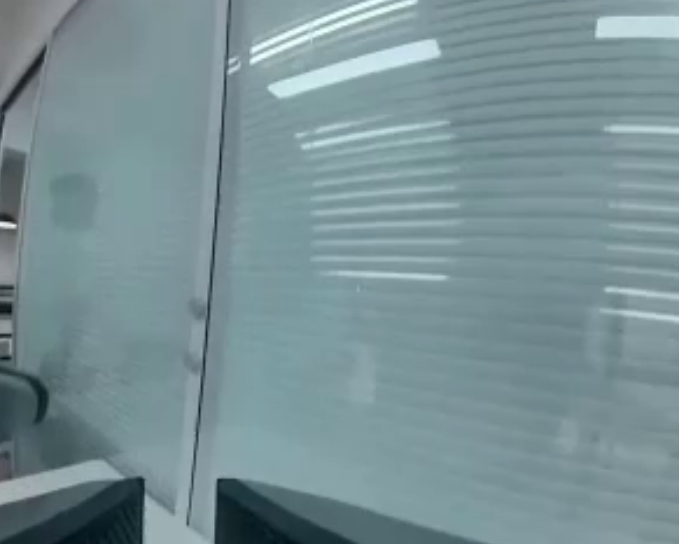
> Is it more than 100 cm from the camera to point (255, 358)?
no
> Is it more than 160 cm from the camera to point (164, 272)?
no
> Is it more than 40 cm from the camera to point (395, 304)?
yes
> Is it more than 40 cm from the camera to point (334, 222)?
yes
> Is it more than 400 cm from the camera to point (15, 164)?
no
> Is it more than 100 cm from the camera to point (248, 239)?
no
